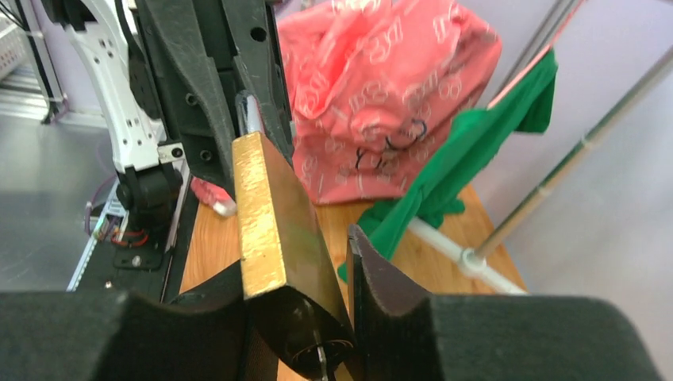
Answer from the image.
- How far back from the lens is the spot at (636, 170)? Report lengths in inches.
= 22.2
- How far back from the lens is the spot at (175, 55)? Report lengths in inches.
= 5.8
- How far back from the lens is the spot at (578, 193)? Report lengths in inches.
= 26.0
- How far back from the lens is the spot at (226, 261)? Report lengths in inches.
= 23.6
- How far back from the lens is the spot at (462, 63)? Report lengths in inches.
= 22.6
